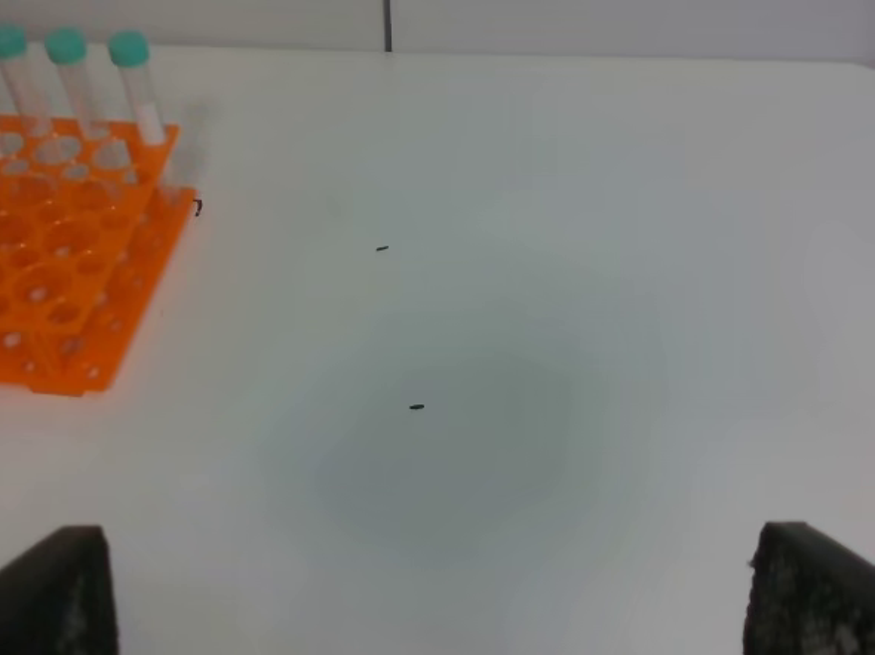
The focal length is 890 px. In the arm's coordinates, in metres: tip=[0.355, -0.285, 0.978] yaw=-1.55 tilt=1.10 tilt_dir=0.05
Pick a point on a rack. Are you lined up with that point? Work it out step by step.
Rack: at (30, 267)
Spot straight below the gripper: below the image
Gap right in the image ≈ -0.203 m
Gap up in the image ≈ 0.280 m
Image right, in the arm's axes = (cos(yaw), sin(yaw)) = (cos(-1.55), sin(-1.55)) = (0.021, -1.000)
Image up, in the arm's axes = (-sin(yaw), cos(yaw)) = (1.000, 0.021)
Move = gap right × image right + gap up × image up = -0.203 × (0.021, -1.000) + 0.280 × (1.000, 0.021) = (0.276, 0.209) m
Target = tip + move = (0.355, -0.285) + (0.276, 0.209) = (0.631, -0.076) m
Length of the move = √(0.276² + 0.209²) = 0.346 m
Lined up (within 0.02 m)? 0.346 ≥ 0.02, so no
